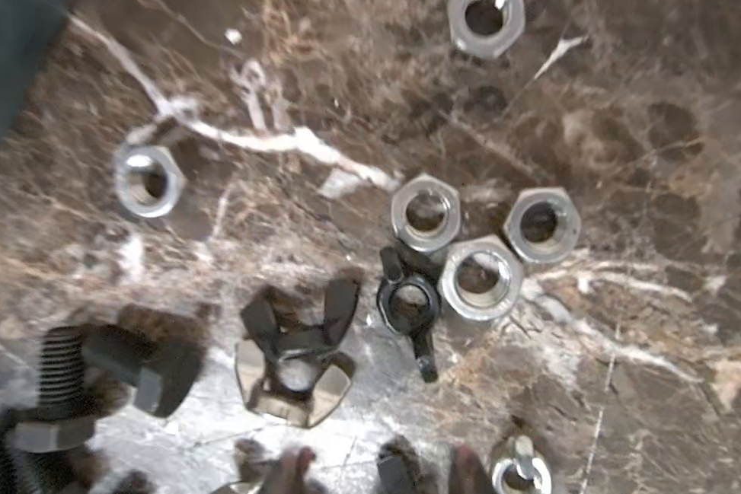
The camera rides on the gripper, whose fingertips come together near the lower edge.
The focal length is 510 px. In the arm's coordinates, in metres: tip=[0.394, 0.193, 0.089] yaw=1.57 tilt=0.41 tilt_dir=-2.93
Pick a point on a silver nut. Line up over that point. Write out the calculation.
Silver nut: pixel (546, 250)
Spot straight below the gripper: (397, 338)
Error right in the picture ≈ 0.044 m
Error up in the picture ≈ 0.030 m
Picture right, in the arm's axes = (cos(yaw), sin(yaw)) = (cos(1.57), sin(1.57)) = (0.001, 1.000)
Picture up, in the arm's axes = (-sin(yaw), cos(yaw)) = (-1.000, 0.001)
Move = error right × picture right + error up × picture up = 0.044 × (0.001, 1.000) + 0.030 × (-1.000, 0.001) = (-0.030, 0.044) m
Goal = tip + move = (0.394, 0.193) + (-0.030, 0.044) = (0.364, 0.237) m
Length of the move = √((-0.030)² + 0.044²) = 0.053 m
Lined up to begin with (within 0.02 m)? 0.053 ≥ 0.02, so no
